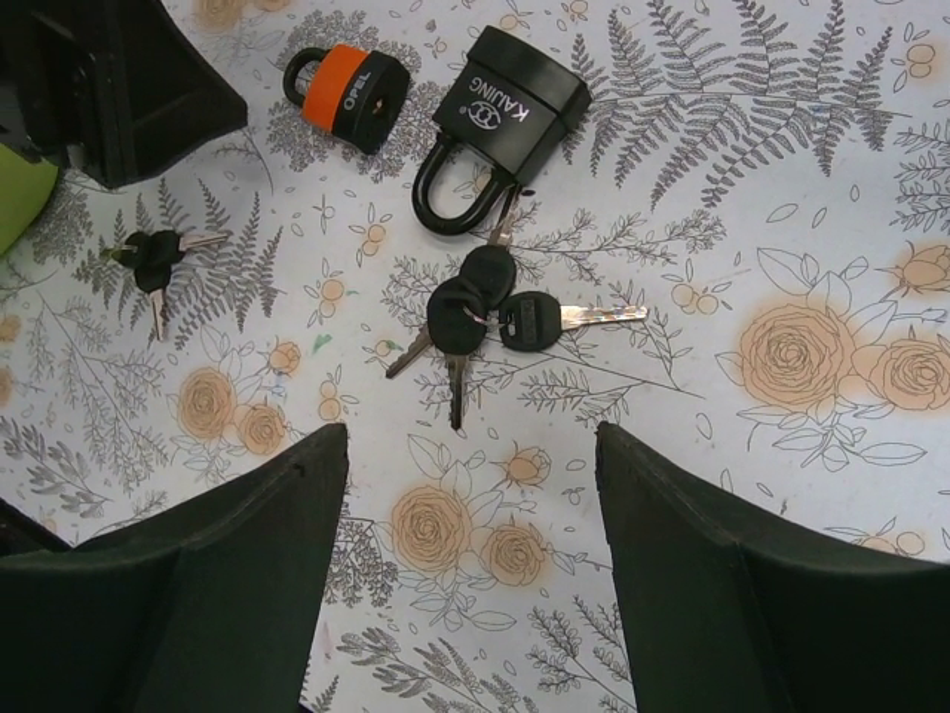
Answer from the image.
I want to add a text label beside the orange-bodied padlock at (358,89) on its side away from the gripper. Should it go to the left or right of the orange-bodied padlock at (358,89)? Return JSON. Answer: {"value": "left"}
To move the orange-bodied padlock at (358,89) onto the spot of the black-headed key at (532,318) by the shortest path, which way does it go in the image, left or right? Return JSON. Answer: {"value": "right"}
